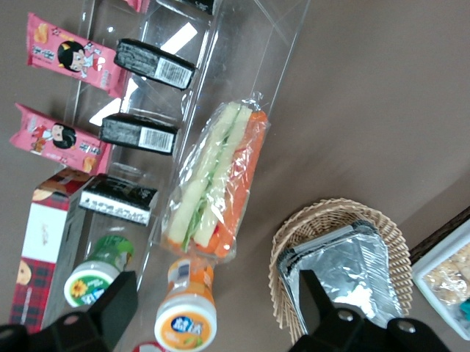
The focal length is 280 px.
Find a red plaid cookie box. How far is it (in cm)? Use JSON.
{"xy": [54, 225], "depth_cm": 33.4}
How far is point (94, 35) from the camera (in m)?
0.377
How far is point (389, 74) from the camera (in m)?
0.429
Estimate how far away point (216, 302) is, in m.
0.520
